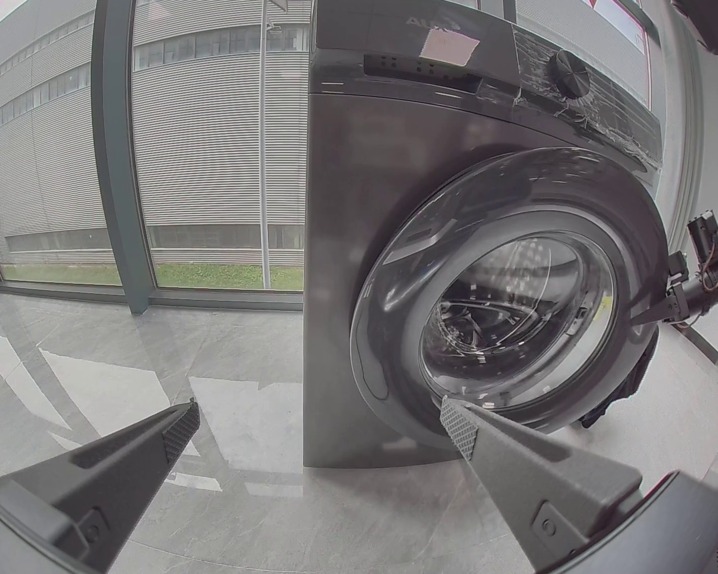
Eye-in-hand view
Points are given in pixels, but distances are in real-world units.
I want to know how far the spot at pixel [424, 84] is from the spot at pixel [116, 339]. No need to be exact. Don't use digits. one hundred twenty-four centimetres
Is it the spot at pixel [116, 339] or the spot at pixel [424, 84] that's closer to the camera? the spot at pixel [424, 84]
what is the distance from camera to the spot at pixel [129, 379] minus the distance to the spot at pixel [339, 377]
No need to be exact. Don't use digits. twenty-five centimetres
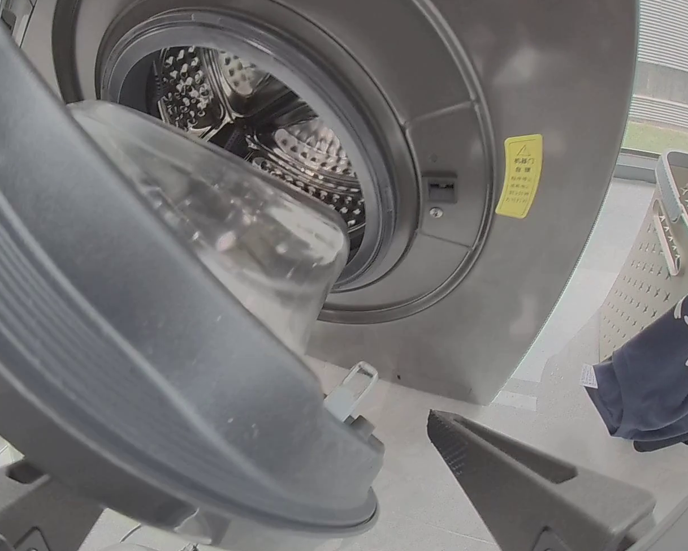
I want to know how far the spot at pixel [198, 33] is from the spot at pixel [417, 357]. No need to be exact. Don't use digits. forty-three centimetres
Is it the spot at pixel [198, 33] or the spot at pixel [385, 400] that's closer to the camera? the spot at pixel [198, 33]
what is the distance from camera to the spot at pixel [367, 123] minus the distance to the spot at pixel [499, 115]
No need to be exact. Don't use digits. four centimetres
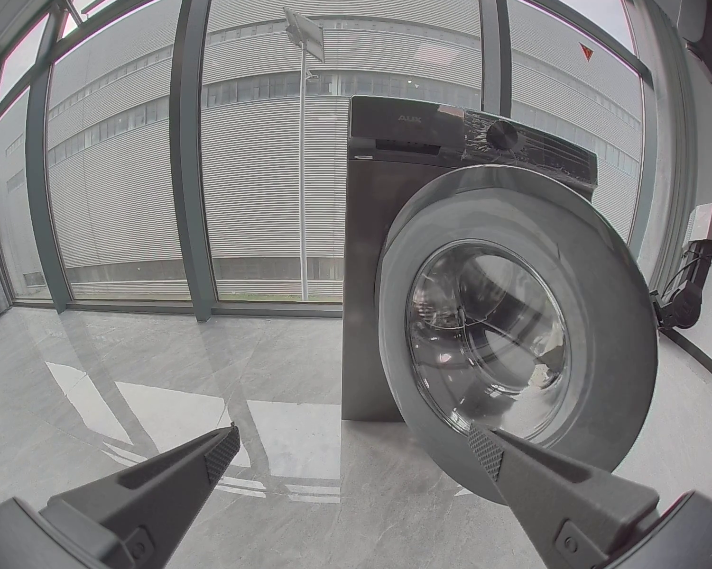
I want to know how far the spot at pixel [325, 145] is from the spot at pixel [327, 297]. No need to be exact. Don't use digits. seventy-nine centimetres
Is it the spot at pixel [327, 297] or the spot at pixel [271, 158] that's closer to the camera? the spot at pixel [271, 158]
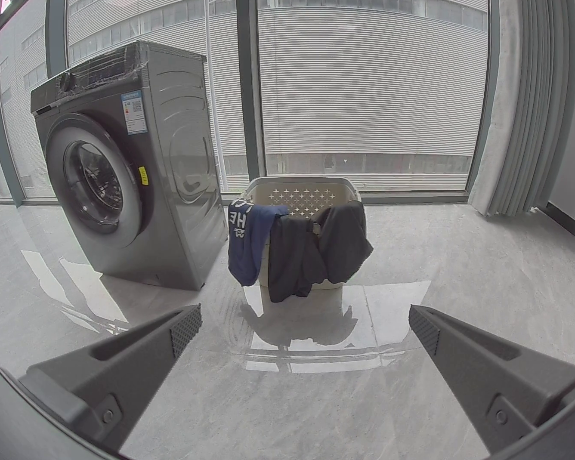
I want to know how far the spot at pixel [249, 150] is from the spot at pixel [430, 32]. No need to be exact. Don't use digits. one hundred twenty-five centimetres
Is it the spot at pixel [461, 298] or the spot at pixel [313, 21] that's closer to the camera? the spot at pixel [461, 298]
